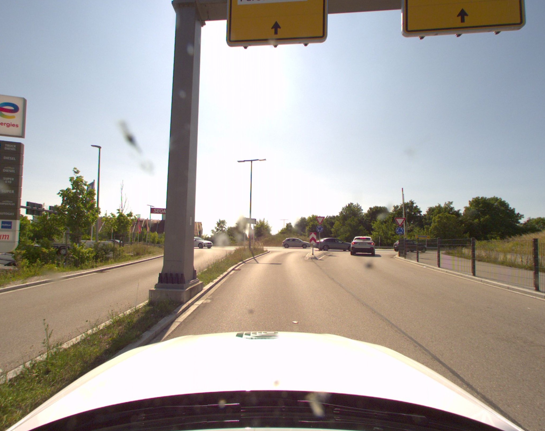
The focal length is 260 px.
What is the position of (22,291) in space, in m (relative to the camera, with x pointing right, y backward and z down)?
(-6.45, -6.05, 1.93)

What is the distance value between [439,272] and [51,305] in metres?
12.8

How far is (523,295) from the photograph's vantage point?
21.9 feet

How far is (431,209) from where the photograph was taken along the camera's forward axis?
245 ft

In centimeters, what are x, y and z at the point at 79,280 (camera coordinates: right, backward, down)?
(-636, -788, 208)

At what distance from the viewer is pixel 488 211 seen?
225ft

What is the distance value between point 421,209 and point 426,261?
6921 cm

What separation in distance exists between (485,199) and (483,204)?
1790 millimetres

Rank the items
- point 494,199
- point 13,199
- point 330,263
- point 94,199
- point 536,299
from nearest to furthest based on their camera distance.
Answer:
point 536,299 → point 13,199 → point 330,263 → point 94,199 → point 494,199

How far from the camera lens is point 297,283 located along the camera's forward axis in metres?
7.93

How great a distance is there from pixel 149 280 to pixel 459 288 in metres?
9.36

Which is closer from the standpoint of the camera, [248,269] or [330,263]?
[248,269]

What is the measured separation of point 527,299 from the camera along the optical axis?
627 cm

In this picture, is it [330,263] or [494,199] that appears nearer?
[330,263]

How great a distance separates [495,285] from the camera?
8052mm

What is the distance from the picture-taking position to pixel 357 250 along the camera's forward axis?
20.9 meters

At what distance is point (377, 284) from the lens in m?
7.98

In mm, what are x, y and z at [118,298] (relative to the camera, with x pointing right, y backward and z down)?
(-3659, -5713, 1941)

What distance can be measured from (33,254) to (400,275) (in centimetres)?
1541

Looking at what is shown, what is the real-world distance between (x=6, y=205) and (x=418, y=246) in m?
18.2

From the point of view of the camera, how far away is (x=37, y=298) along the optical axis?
215 inches

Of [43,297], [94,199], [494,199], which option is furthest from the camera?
[494,199]

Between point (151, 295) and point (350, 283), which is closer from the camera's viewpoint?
point (151, 295)
